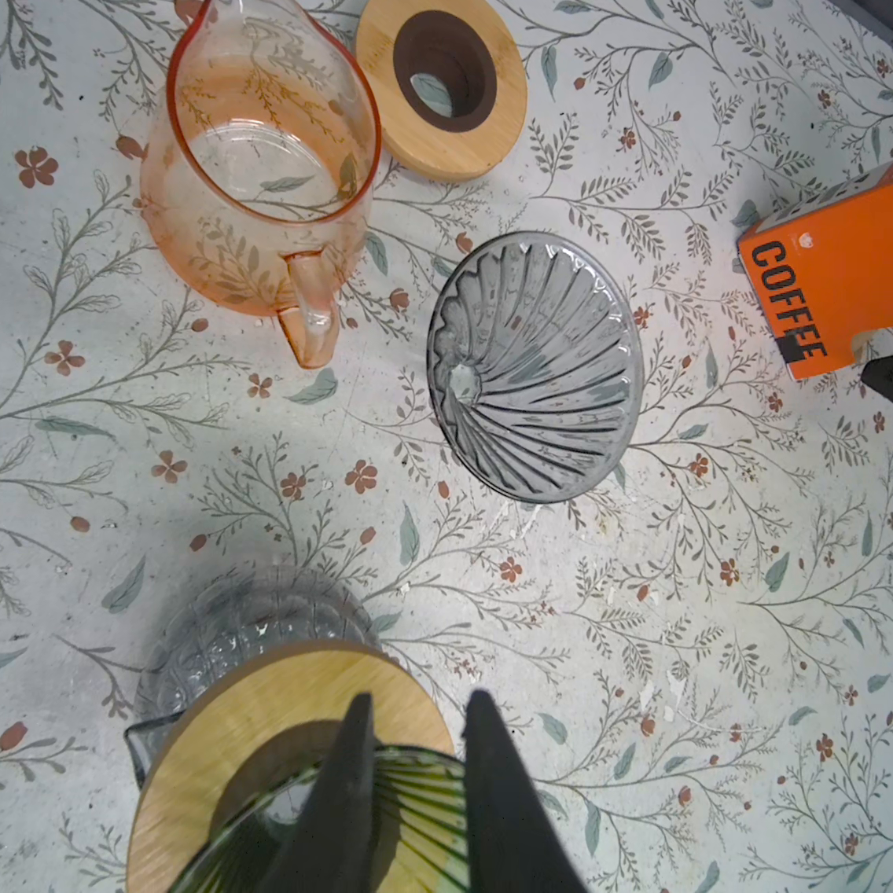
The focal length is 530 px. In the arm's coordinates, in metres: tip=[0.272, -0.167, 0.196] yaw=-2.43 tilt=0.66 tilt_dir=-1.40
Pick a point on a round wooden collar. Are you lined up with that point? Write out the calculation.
Round wooden collar: at (431, 30)
Where the gripper would land if it went straight down: (276, 562)
Gap right in the picture ≈ 0.071 m
Gap up in the picture ≈ 0.261 m
Picture right, in the arm's axes = (cos(yaw), sin(yaw)) = (cos(-2.43), sin(-2.43)) = (-0.757, -0.653)
Picture up, in the arm's axes = (-sin(yaw), cos(yaw)) = (0.653, -0.757)
Move = gap right × picture right + gap up × picture up = 0.071 × (-0.757, -0.653) + 0.261 × (0.653, -0.757) = (0.117, -0.244) m
Goal = tip + move = (0.272, -0.167) + (0.117, -0.244) = (0.389, -0.411) m
Distance to move = √(0.117² + (-0.244)²) = 0.271 m
Lined up (within 0.02 m)? 0.271 ≥ 0.02, so no
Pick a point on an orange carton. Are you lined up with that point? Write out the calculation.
Orange carton: at (845, 259)
Where the gripper would land if it went straight down: (276, 562)
Gap right in the picture ≈ 0.345 m
Gap up in the picture ≈ 0.167 m
Picture right, in the arm's axes = (cos(yaw), sin(yaw)) = (cos(-2.43), sin(-2.43)) = (-0.757, -0.653)
Picture up, in the arm's axes = (-sin(yaw), cos(yaw)) = (0.653, -0.757)
Move = gap right × picture right + gap up × picture up = 0.345 × (-0.757, -0.653) + 0.167 × (0.653, -0.757) = (-0.152, -0.352) m
Goal = tip + move = (0.272, -0.167) + (-0.152, -0.352) = (0.120, -0.519) m
Distance to move = √((-0.152)² + (-0.352)²) = 0.383 m
Lined up (within 0.02 m)? 0.383 ≥ 0.02, so no
